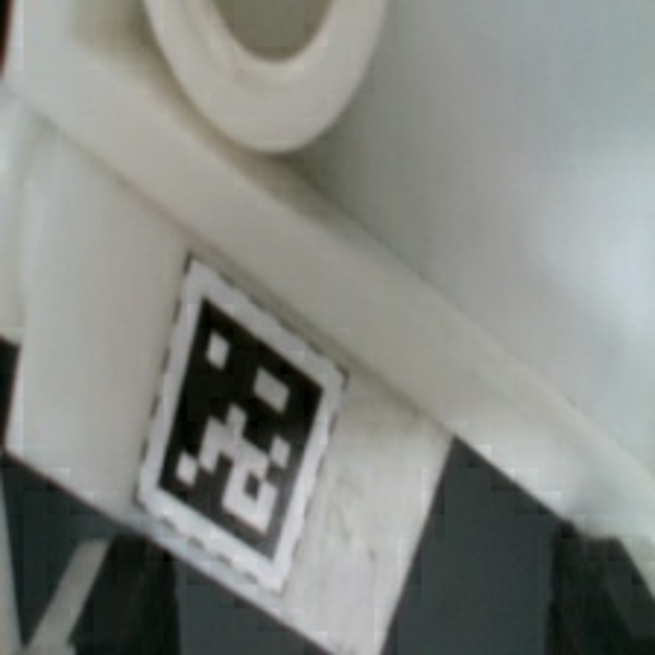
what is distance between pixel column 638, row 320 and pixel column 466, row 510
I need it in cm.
approx 4.6cm

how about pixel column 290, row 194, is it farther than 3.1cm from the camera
yes

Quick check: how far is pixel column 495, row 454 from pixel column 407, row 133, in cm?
About 3.9cm.

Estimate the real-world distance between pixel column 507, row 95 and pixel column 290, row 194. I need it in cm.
I'd say 4.8cm.

